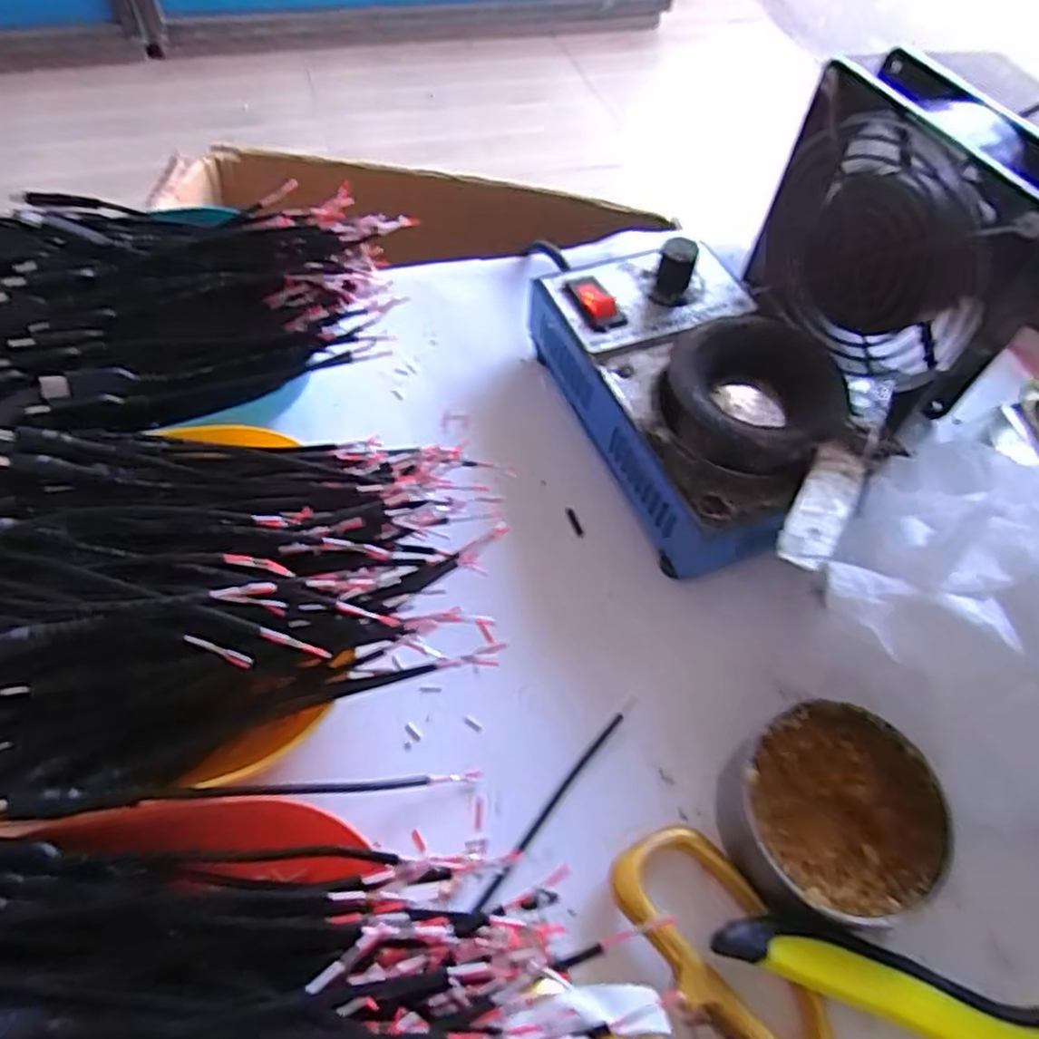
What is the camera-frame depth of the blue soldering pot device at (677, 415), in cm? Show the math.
Opposite edges: (598, 262), (768, 550)
True size parallel to the image plane ≈ 14.0 cm
Apparent size = √((768 − 598)² + (550 − 262)²) = 334 px
Focal length ≈ 710 px
Distance = focal length × true size ÷ apparent size = 710 × 14.0 ÷ 334 = 29.8 cm
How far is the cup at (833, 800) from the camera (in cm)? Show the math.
Opposite edges: (714, 814), (952, 814)
True size parallel to the image plane ≈ 7.6 cm
Apparent size = 952 − 714 = 238 px
Distance = focal length × true size ÷ apparent size = 710 × 7.6 ÷ 238 = 22.7 cm
